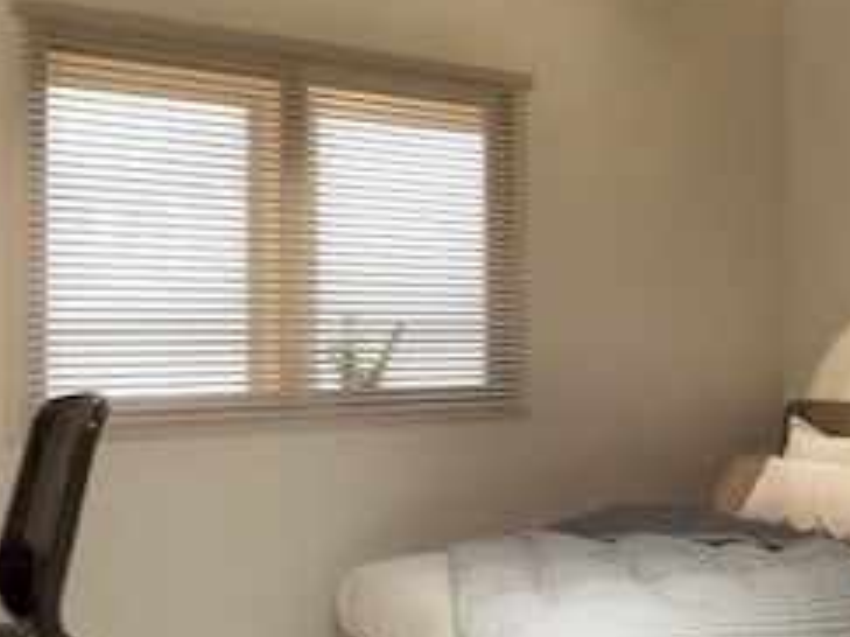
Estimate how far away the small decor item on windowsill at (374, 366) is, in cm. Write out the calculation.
Edges: (347, 317), (347, 392)
True span ≈ 25.5 cm
Span in pixels = 392 − 317 = 75 px
Focal length ≈ 1130 px
Depth = focal length × true span / span in pixels = 1130 × 25.5 / 75 = 384.2 cm
